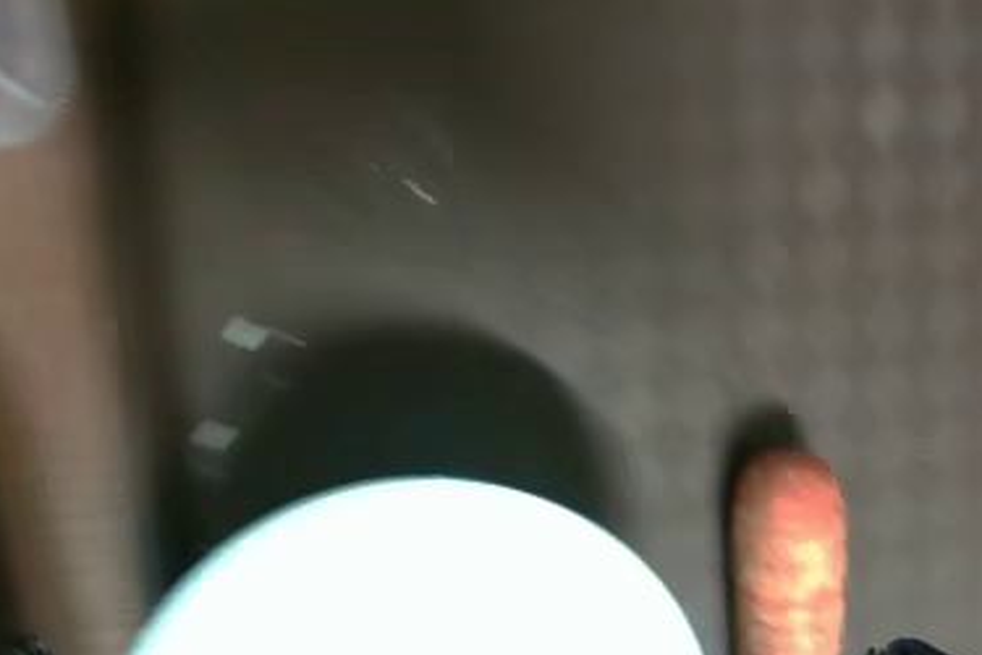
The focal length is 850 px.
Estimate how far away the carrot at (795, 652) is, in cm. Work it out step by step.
True span ~ 2.4 cm
Opposite edges: (739, 652), (839, 652)
Span in the image = 839 - 739 = 100 px
Distance from the camera = focal length * true span / span in the image = 850 * 2.4 / 100 = 20.4 cm
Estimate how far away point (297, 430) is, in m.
0.206
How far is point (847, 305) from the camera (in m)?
0.226
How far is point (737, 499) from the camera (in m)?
0.214
